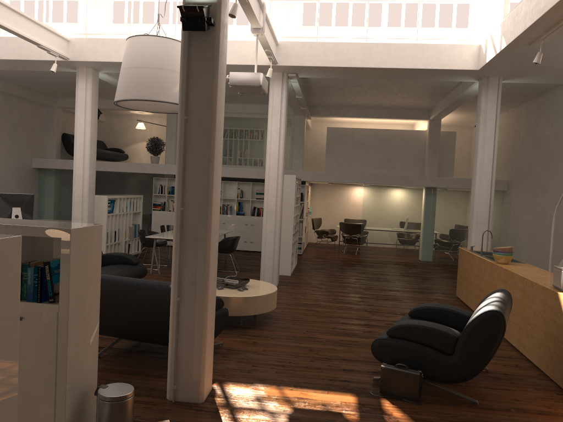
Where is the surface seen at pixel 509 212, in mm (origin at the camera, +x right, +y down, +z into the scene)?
(7357, 44, 15740)

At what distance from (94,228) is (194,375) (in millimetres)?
1921

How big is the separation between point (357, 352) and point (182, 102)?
14.3ft

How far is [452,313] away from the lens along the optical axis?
6.62m

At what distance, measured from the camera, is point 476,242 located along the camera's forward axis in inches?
430

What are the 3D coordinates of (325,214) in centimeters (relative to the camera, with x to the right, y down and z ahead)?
(196, 13, 2157)

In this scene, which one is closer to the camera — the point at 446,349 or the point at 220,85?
the point at 220,85

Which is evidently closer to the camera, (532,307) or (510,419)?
(510,419)

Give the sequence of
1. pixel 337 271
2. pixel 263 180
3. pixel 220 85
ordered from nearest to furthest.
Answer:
pixel 220 85, pixel 337 271, pixel 263 180

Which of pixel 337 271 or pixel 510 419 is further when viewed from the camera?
pixel 337 271

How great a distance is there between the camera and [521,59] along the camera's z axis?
30.2ft

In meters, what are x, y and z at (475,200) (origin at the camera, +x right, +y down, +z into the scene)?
(4.35, -0.24, 10.91)

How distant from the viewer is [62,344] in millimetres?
4048

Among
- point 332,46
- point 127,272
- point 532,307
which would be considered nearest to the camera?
point 532,307

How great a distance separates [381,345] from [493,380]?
65.5 inches

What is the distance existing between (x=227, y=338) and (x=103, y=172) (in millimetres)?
16632

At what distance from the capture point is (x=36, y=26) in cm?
988

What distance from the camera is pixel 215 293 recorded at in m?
5.44

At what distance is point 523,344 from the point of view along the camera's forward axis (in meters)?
7.34

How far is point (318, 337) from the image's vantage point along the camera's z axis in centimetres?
775

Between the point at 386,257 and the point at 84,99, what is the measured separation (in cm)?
1077

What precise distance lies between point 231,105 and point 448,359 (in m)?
14.0

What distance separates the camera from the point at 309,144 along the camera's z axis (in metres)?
21.5
